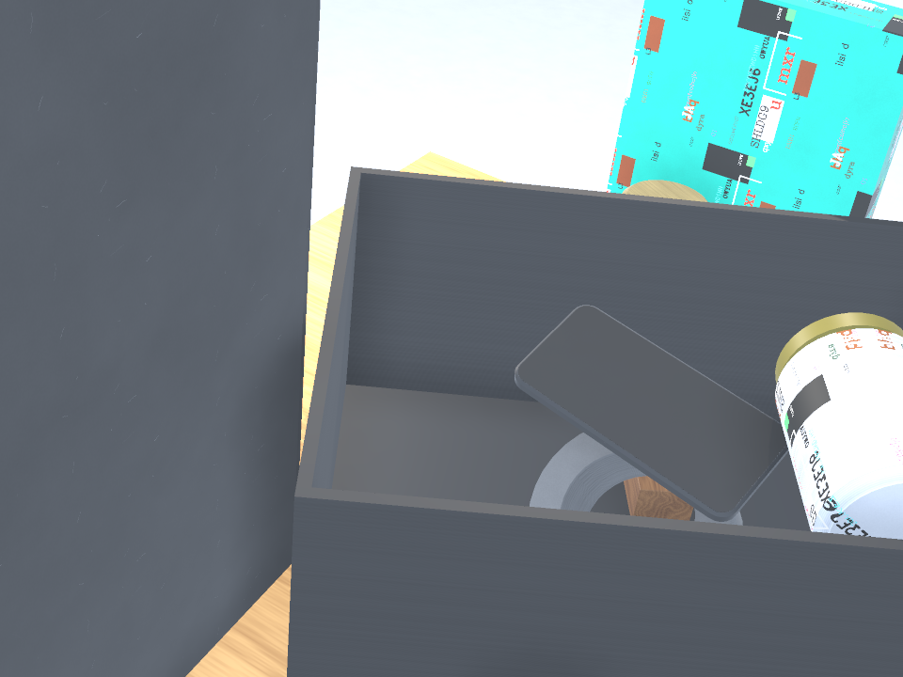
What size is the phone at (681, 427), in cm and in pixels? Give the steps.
Real span ≈ 14.7 cm
Edge pixels: (547, 335), (762, 482)
Span in pixels = √((762 - 547)² + (482 - 335)²) = 260 px
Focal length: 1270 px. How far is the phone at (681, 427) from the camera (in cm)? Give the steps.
Distance = focal length × real span / span in pixels = 1270 × 14.7 / 260 = 71.8 cm
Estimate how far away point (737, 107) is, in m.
0.89
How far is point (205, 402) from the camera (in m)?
0.59
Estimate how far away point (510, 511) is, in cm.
55.4
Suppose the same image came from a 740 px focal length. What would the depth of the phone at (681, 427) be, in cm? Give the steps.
Distance = focal length × real span / span in pixels = 740 × 14.7 / 260 = 41.8 cm
